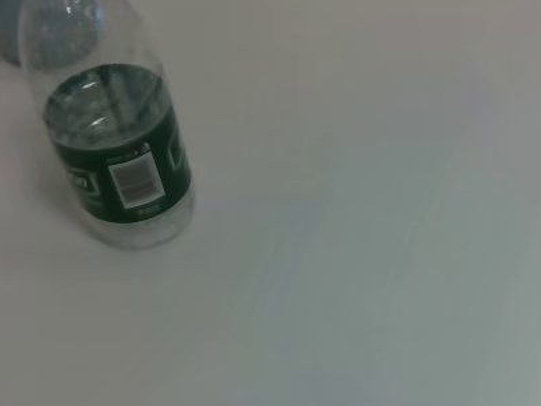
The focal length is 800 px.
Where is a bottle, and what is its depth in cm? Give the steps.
Location: (116, 141)
Endpoints: (44, 126), (167, 84)
Apparent span = sqrt((167 - 44)^2 + (126 - 84)^2) = 130 px
Real span ≈ 5.4 cm
Depth = focal length * real span / apparent span = 800 * 5.4 / 130 = 33.2 cm
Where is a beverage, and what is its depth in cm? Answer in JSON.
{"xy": [124, 228], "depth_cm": 38.9}
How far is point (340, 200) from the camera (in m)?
0.428
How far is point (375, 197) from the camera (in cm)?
43.0
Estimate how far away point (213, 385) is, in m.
0.363
